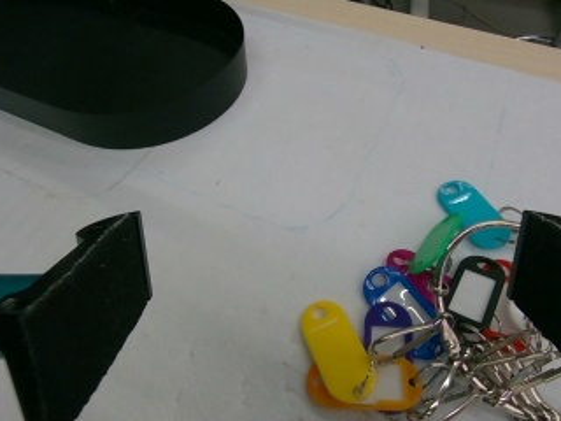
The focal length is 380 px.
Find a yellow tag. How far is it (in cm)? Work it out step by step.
Pixel: (340, 355)
Edge pixels: (313, 303), (361, 399)
Size in the image = √((361 − 313)² + (399 − 303)²) = 107 px
Real size ≈ 4.7 cm
Distance = focal length × real size ÷ size in the image = 380 × 4.7 ÷ 107 = 16.7 cm
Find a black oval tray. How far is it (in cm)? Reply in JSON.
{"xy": [121, 72], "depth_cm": 29.5}
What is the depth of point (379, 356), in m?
0.165
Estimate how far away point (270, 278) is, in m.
0.197
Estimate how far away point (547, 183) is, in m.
0.229
